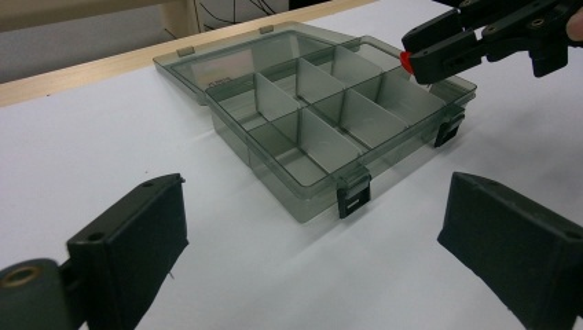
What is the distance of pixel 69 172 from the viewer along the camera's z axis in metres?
0.23

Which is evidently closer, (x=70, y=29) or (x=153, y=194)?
(x=153, y=194)

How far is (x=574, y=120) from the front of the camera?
0.30m

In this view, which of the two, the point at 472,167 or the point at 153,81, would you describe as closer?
the point at 472,167

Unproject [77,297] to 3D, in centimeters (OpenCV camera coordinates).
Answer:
(-4.4, 2.7, 6.1)

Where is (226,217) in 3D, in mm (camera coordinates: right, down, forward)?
(-45, 36, 207)

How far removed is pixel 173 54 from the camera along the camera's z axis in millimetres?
348

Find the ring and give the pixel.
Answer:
[406,62]

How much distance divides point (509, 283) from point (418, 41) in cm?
19.4

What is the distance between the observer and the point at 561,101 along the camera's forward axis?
32.2cm

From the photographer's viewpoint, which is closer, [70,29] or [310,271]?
[310,271]

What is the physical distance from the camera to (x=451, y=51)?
0.617 ft

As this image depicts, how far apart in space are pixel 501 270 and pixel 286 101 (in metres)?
0.19

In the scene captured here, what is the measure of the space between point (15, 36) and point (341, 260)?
2.58 m

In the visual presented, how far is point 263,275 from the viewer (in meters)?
0.18

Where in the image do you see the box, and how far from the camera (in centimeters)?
(303, 200), 17.7 centimeters

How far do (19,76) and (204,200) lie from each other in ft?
6.48

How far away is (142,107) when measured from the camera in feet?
0.96

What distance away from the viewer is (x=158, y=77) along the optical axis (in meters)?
0.33
